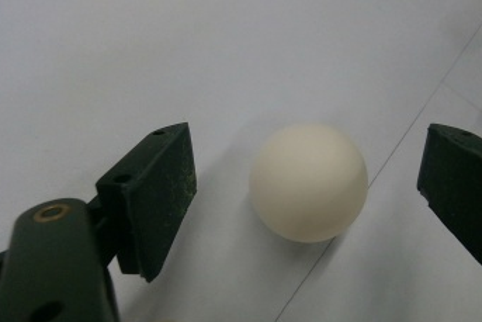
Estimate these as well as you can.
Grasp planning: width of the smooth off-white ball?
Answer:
0.037 metres
